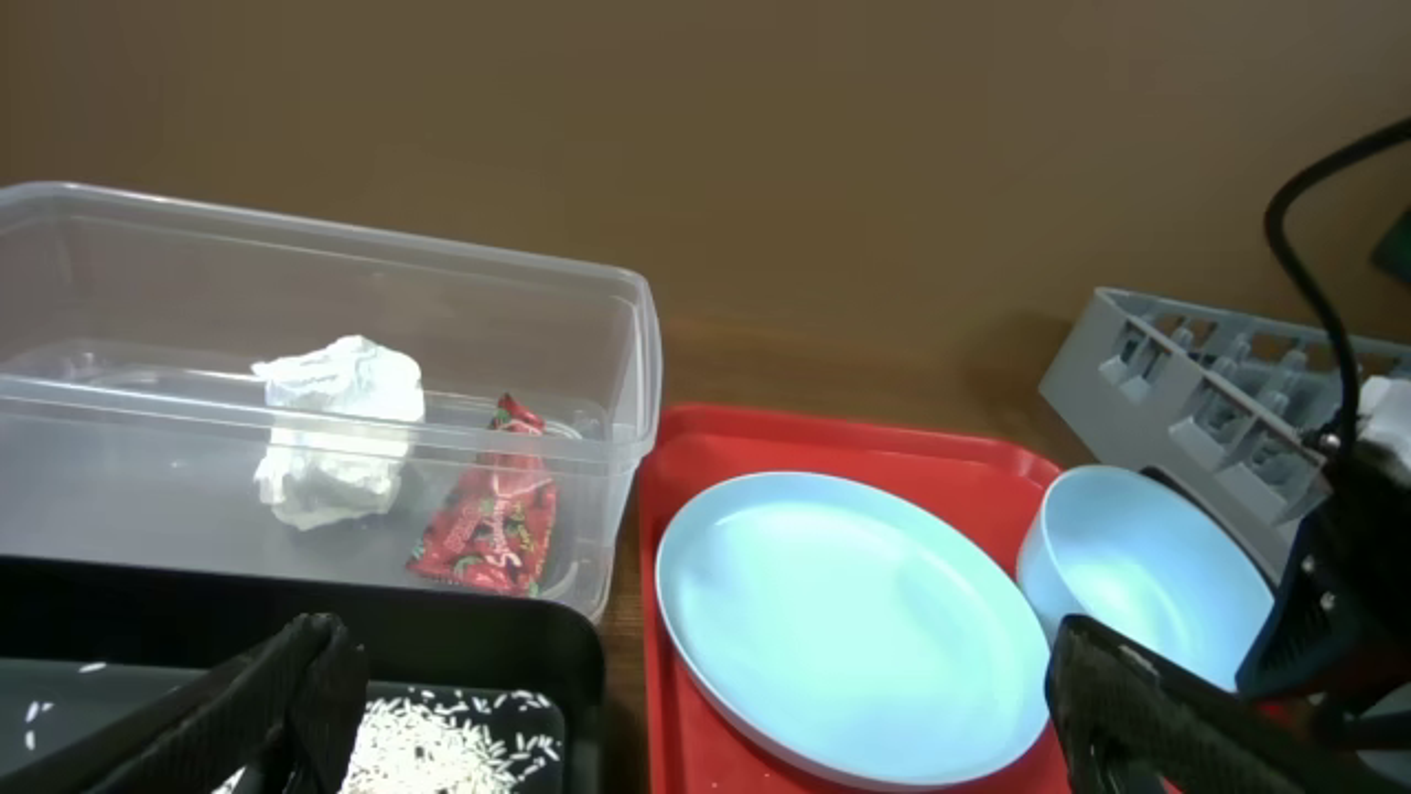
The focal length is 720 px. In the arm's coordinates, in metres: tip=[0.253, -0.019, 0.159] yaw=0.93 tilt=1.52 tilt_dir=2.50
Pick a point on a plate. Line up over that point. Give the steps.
Plate: pixel (854, 629)
Spot straight below the gripper: below the picture
Gap right in the picture ~ 0.105 m
Gap up in the picture ~ 0.178 m
Picture right, in the arm's axes = (cos(yaw), sin(yaw)) = (cos(0.93), sin(0.93)) = (0.598, 0.802)
Picture up, in the arm's axes = (-sin(yaw), cos(yaw)) = (-0.802, 0.598)
Move = gap right * picture right + gap up * picture up = 0.105 * (0.598, 0.802) + 0.178 * (-0.802, 0.598) = (-0.080, 0.191) m
New position = tip + move = (0.253, -0.019) + (-0.080, 0.191) = (0.173, 0.172) m
Length of the move = sqrt((-0.080)**2 + 0.191**2) = 0.207 m
Lined up before moving (within 0.02 m)? 0.207 >= 0.02, so no
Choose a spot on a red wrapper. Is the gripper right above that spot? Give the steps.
Red wrapper: pixel (481, 550)
Spot straight below the gripper: below the picture
Gap right in the picture ~ -0.071 m
Gap up in the picture ~ 0.179 m
Picture right, in the arm's axes = (cos(yaw), sin(yaw)) = (cos(0.93), sin(0.93)) = (0.598, 0.802)
Picture up, in the arm's axes = (-sin(yaw), cos(yaw)) = (-0.802, 0.598)
Move = gap right * picture right + gap up * picture up = -0.071 * (0.598, 0.802) + 0.179 * (-0.802, 0.598) = (-0.186, 0.050) m
New position = tip + move = (0.253, -0.019) + (-0.186, 0.050) = (0.067, 0.031) m
Length of the move = sqrt((-0.186)**2 + 0.050**2) = 0.193 m
Lined up (within 0.02 m)? 0.193 >= 0.02, so no
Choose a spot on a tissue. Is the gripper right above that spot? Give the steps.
Tissue: pixel (331, 473)
Spot straight below the gripper: below the picture
Gap right in the picture ~ -0.144 m
Gap up in the picture ~ 0.195 m
Picture right, in the arm's axes = (cos(yaw), sin(yaw)) = (cos(0.93), sin(0.93)) = (0.598, 0.802)
Picture up, in the arm's axes = (-sin(yaw), cos(yaw)) = (-0.802, 0.598)
Move = gap right * picture right + gap up * picture up = -0.144 * (0.598, 0.802) + 0.195 * (-0.802, 0.598) = (-0.243, 0.001) m
New position = tip + move = (0.253, -0.019) + (-0.243, 0.001) = (0.010, -0.018) m
Length of the move = sqrt((-0.243)**2 + 0.001**2) = 0.243 m
Lined up (within 0.02 m)? 0.243 >= 0.02, so no
